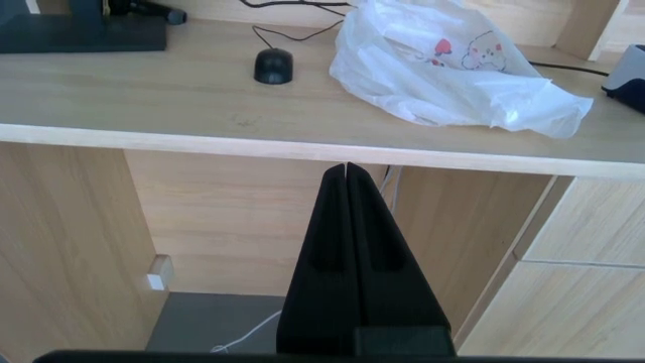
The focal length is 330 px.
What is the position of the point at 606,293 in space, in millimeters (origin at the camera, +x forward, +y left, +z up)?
(423, -382, -138)

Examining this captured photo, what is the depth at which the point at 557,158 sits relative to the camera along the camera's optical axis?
0.282 meters

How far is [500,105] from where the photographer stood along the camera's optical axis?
0.274 meters

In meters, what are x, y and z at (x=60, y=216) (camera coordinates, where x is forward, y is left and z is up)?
(0.673, 0.539, -0.056)

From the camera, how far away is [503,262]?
1.378 ft

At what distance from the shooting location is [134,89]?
0.365 metres

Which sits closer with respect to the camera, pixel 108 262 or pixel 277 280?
pixel 108 262

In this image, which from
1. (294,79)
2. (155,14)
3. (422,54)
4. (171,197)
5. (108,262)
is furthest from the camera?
(171,197)

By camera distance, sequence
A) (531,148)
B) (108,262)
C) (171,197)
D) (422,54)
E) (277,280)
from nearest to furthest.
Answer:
(531,148) → (422,54) → (108,262) → (171,197) → (277,280)

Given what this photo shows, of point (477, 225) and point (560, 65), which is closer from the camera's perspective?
point (477, 225)

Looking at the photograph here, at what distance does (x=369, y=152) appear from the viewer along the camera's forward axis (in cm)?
29.7

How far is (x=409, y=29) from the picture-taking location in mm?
529

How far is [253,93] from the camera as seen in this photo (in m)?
0.385

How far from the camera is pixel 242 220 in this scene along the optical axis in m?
1.009

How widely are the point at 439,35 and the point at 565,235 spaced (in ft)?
1.161

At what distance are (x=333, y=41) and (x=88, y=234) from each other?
2.303 feet

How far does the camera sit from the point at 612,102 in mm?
437

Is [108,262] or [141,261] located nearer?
[108,262]

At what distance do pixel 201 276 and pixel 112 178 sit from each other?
0.497 m

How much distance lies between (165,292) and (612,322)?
123.0 cm

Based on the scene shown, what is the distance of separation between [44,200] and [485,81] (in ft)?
2.552

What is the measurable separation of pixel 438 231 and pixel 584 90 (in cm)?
32.1

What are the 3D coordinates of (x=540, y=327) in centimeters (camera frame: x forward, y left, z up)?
(47.0, -32.7, -20.3)
